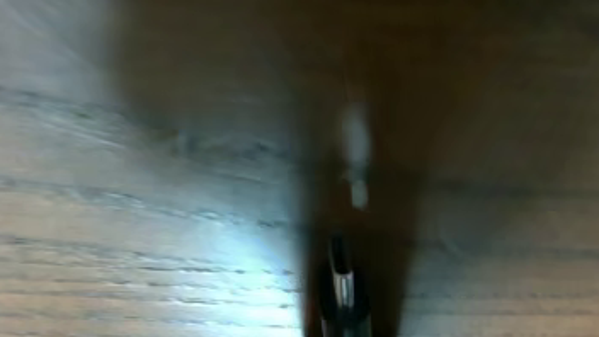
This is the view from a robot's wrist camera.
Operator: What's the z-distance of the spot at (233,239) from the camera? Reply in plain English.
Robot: Along the camera's viewing axis, the spot at (233,239) is 7.5 centimeters out.
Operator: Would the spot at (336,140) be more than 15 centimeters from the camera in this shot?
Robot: No
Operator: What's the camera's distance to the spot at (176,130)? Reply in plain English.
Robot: The spot at (176,130) sits 6.2 centimeters from the camera.
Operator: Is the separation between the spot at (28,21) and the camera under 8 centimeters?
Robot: Yes
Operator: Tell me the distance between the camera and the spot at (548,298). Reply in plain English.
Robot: The camera is separated from the spot at (548,298) by 8.2 centimeters.
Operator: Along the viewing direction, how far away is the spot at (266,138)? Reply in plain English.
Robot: The spot at (266,138) is at a depth of 6.3 centimeters.
